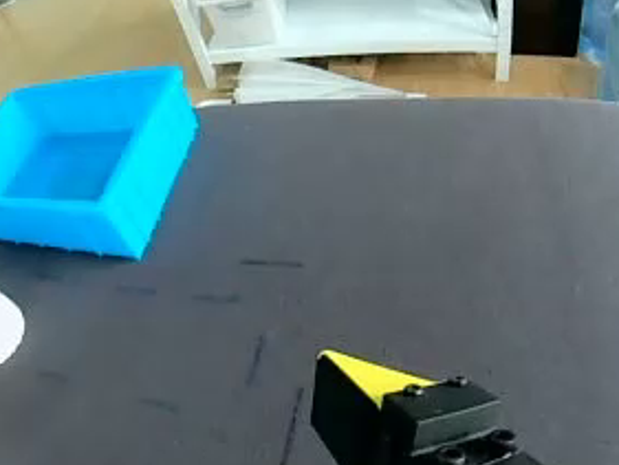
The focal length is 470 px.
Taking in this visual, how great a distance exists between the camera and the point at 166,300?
32.8 cm

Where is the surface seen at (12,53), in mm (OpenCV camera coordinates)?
(-1975, -1243, 2545)

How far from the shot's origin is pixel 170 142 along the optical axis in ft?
1.248

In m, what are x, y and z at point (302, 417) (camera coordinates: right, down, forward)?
(0.001, 0.110, 0.265)

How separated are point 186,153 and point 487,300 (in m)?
0.287

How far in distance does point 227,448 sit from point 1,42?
12.085ft

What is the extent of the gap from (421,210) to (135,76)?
28.1cm

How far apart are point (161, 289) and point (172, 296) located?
1.1cm

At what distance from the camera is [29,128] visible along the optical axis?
454 mm

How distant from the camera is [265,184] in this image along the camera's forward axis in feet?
1.249

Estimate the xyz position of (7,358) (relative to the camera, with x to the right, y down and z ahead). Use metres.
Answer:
(-0.231, 0.107, 0.304)

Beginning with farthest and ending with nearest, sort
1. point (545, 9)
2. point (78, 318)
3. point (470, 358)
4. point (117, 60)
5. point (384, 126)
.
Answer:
point (117, 60)
point (545, 9)
point (384, 126)
point (78, 318)
point (470, 358)

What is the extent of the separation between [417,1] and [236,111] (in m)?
1.422

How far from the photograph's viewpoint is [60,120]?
0.453 m

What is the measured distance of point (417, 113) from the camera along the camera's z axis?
1.323 ft

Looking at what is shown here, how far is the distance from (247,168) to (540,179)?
24.9cm

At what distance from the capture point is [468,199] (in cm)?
34.3

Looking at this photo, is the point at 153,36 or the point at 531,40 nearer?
the point at 531,40

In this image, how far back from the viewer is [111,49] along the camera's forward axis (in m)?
2.218

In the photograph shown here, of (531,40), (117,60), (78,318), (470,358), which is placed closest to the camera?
(470,358)

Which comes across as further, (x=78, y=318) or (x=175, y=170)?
(x=175, y=170)

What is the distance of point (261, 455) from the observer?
25.4cm

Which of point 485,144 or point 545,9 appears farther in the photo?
point 545,9
